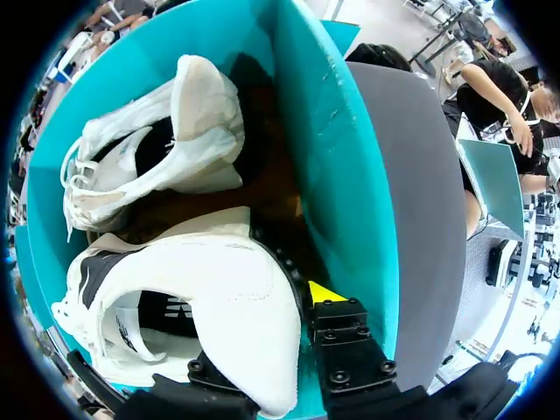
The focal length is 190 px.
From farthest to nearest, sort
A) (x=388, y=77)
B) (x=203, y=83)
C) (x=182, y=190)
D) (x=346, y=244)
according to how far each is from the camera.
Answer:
1. (x=388, y=77)
2. (x=182, y=190)
3. (x=346, y=244)
4. (x=203, y=83)

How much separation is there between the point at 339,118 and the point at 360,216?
43 millimetres

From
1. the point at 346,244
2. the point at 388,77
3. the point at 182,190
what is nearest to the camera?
the point at 346,244

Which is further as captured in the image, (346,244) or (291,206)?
(291,206)

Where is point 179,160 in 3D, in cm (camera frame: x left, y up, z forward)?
(6.7, 3.2, 9.1)

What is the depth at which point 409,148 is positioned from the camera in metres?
0.216

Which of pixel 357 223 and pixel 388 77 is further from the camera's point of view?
pixel 388 77

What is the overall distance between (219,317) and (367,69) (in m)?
0.343

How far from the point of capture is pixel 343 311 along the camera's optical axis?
0.077m

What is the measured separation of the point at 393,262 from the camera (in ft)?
0.208

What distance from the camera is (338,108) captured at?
6.5 cm

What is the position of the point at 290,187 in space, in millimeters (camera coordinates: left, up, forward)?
(3, 29, 191)

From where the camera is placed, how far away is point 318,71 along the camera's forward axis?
0.218 ft

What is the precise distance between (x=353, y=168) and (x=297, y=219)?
12.6 cm

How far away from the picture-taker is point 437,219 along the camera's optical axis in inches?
8.83

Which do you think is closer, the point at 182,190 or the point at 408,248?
the point at 182,190

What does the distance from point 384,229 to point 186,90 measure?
0.104 meters

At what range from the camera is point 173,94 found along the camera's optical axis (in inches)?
2.32

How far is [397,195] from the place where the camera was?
0.707 feet

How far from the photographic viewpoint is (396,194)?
21.5 cm

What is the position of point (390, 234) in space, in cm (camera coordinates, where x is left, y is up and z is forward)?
(-3.7, -0.7, 6.2)

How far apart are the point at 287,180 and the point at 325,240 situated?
0.082 metres

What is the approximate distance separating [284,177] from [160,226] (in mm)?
156
